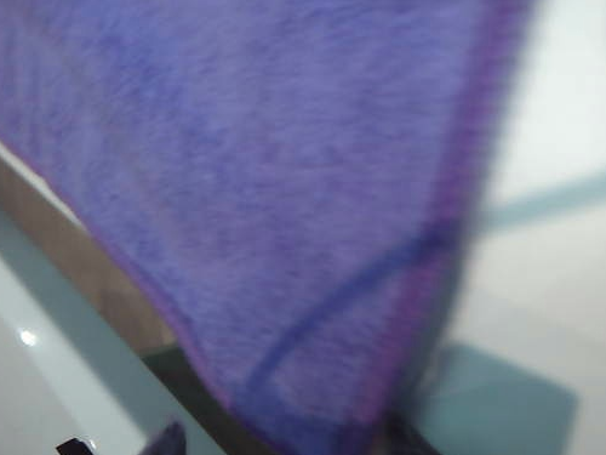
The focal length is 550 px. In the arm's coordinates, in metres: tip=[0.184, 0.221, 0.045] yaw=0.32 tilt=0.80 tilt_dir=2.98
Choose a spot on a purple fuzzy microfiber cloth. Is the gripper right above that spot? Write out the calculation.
Purple fuzzy microfiber cloth: at (256, 102)
Where the gripper would land: (343, 393)
Gap right in the image ≈ -0.023 m
Gap up in the image ≈ 0.054 m
Image right, in the arm's axes = (cos(yaw), sin(yaw)) = (cos(0.32), sin(0.32)) = (0.949, 0.315)
Image up, in the arm's axes = (-sin(yaw), cos(yaw)) = (-0.315, 0.949)
Move = gap right × image right + gap up × image up = -0.023 × (0.949, 0.315) + 0.054 × (-0.315, 0.949) = (-0.039, 0.044) m
New position = tip + move = (0.184, 0.221) + (-0.039, 0.044) = (0.145, 0.265) m
Length of the move = √((-0.039)² + 0.044²) = 0.059 m
Lined up (within 0.02 m)? 0.059 ≥ 0.02, so no
